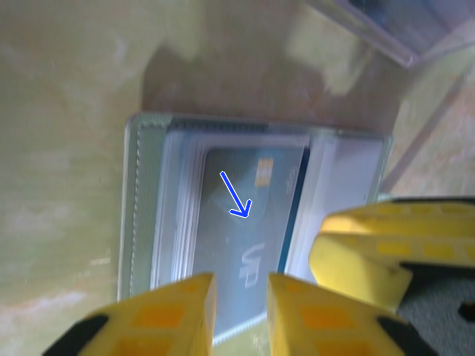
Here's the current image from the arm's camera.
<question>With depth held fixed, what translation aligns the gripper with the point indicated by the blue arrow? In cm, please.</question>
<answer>right by 0.1 and up by 0.3</answer>
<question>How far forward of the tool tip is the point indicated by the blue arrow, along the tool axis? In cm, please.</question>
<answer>2.5</answer>
